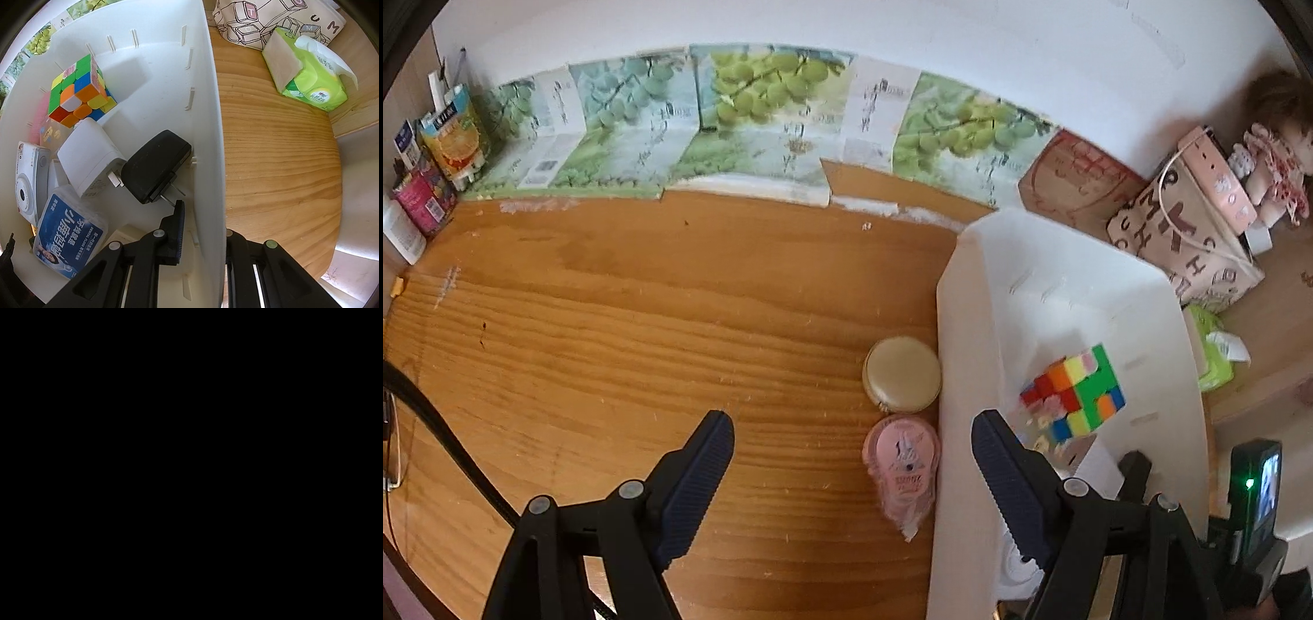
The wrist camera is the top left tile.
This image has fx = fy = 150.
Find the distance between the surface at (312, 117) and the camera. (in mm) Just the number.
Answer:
202
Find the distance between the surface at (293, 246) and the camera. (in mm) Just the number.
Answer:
163
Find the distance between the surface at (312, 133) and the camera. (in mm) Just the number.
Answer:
197
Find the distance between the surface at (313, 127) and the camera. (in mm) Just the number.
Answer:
198
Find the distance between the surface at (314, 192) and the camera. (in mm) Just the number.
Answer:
177
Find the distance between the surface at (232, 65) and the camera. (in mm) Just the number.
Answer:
206
